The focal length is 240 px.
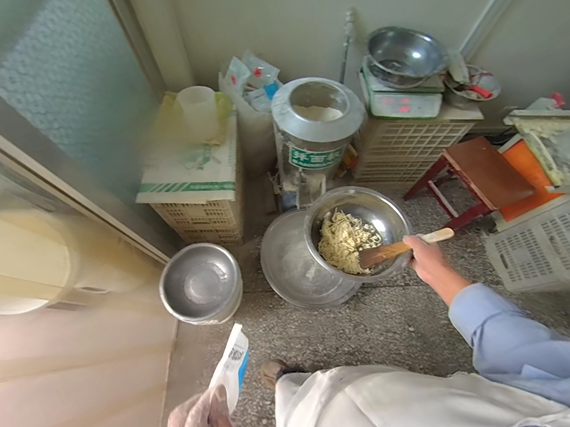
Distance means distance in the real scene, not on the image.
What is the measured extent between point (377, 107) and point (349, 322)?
1.09m

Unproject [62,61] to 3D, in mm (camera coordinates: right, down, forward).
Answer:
(-598, -410, 649)

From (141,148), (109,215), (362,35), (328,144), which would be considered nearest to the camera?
(109,215)

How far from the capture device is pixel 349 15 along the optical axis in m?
1.02

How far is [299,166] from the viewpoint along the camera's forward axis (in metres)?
1.04

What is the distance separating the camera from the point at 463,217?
1.63 metres

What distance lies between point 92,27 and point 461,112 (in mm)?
1497

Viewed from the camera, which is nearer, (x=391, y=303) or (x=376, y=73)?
(x=376, y=73)

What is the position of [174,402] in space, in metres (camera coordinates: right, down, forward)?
(-0.509, 0.869, 1.112)

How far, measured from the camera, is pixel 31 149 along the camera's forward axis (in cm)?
49.8

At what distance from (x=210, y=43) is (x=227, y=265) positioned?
1097 millimetres

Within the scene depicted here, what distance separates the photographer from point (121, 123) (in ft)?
2.95

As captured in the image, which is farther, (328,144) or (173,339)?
(173,339)

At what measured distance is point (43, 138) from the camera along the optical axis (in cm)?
52.7

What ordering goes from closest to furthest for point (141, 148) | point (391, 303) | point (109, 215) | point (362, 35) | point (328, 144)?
1. point (109, 215)
2. point (328, 144)
3. point (141, 148)
4. point (362, 35)
5. point (391, 303)

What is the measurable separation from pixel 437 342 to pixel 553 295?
37.42 inches

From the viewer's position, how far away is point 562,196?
3.736 feet

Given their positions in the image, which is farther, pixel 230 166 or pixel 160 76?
pixel 160 76

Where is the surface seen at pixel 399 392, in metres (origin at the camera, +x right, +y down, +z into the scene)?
(0.128, 0.200, 0.269)

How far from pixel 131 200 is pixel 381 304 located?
4.307 ft

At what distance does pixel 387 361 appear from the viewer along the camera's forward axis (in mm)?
1214

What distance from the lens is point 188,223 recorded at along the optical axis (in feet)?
3.72

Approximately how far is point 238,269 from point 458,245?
4.548 ft
